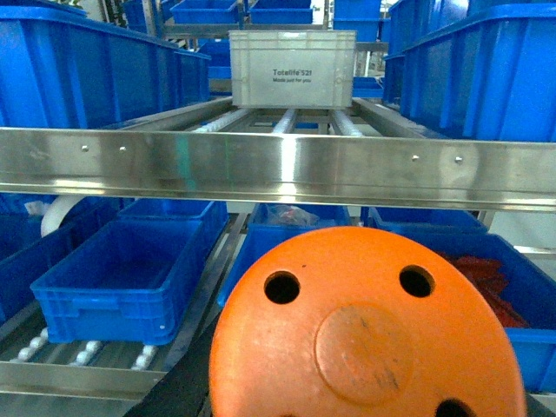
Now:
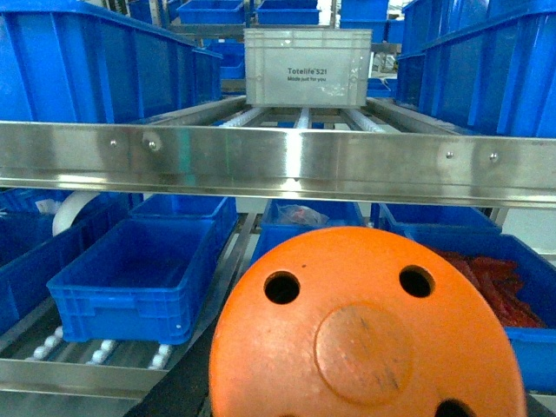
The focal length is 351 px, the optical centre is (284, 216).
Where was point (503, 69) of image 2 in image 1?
[469, 72]
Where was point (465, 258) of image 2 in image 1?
[450, 257]
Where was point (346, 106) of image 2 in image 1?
[331, 107]
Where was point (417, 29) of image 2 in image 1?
[402, 29]
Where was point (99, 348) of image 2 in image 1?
[84, 349]
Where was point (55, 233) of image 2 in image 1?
[43, 234]
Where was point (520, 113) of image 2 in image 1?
[485, 116]
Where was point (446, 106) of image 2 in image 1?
[424, 107]
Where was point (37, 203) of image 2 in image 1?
[26, 205]
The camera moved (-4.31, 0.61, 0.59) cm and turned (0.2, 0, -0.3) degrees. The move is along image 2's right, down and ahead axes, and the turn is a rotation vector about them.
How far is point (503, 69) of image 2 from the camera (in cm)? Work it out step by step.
Same point in image 1: (469, 72)
Lens distortion: small
Without the rotation = (469, 72) rotated by (-0.2, 0, 0.3) degrees = (469, 74)
Parallax in x = 469 - 503 = -34 px
Pixels from centre = 469 - 284 = 185 px
Depth = (focal length * move right - pixels from centre * move ahead) / parallax = (351 * (-4.31) - 185 * 0.59) / (-34) = (-1512.81 - 109.15) / (-34) = -1621.96 / (-34) = 47.7 cm
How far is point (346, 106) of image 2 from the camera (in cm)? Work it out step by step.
Same point in image 1: (331, 107)
Lens distortion: small
Without the rotation = (331, 107) rotated by (-0.2, 0, 0.3) degrees = (332, 109)
Parallax in x = 332 - 346 = -14 px
Pixels from centre = 332 - 284 = 48 px
Depth = (focal length * move right - pixels from centre * move ahead) / parallax = (351 * (-4.31) - 48 * 0.59) / (-14) = (-1512.81 - 28.32) / (-14) = -1541.13 / (-14) = 110.1 cm
